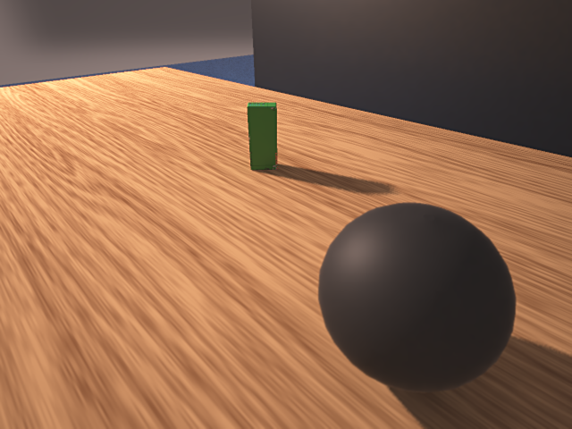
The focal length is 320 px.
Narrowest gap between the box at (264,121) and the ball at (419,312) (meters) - 0.15 metres
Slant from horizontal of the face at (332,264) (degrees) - 63 deg
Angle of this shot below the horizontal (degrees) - 33 deg
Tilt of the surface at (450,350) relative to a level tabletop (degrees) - 76 deg
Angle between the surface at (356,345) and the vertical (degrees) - 0 deg
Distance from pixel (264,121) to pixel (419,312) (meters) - 0.21 metres
